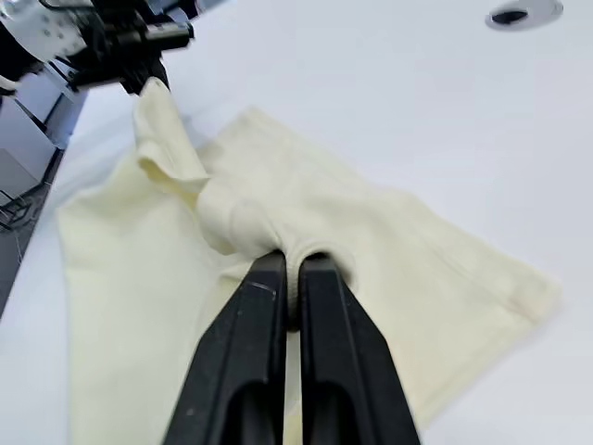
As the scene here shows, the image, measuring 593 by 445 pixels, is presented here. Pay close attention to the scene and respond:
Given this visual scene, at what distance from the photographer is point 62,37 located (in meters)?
0.26

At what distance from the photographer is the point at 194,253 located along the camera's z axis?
21.6 centimetres

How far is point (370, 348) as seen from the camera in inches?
2.33

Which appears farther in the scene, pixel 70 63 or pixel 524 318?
pixel 70 63

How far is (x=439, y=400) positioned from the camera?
0.385 ft

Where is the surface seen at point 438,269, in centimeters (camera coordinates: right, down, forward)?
(7.5, 1.6, 14.8)

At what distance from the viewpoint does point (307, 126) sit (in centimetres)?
26.8

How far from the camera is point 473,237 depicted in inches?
6.04

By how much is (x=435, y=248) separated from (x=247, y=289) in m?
0.12

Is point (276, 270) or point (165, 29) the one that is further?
point (165, 29)

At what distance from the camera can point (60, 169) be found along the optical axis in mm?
421

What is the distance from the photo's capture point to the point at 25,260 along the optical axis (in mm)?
306

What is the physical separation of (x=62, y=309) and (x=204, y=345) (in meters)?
0.25

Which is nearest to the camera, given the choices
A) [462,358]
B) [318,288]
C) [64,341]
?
[318,288]

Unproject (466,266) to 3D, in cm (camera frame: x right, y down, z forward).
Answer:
(8.7, 1.5, 14.4)

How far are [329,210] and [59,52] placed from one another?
0.30m

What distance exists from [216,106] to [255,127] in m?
0.10

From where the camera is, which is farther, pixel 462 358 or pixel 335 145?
pixel 335 145

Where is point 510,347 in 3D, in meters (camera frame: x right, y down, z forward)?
(0.092, 0.047, 0.121)

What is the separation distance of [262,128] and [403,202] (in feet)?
0.57

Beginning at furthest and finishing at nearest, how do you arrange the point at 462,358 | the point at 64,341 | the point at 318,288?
the point at 64,341, the point at 462,358, the point at 318,288

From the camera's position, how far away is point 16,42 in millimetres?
252

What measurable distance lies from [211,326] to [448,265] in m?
0.13
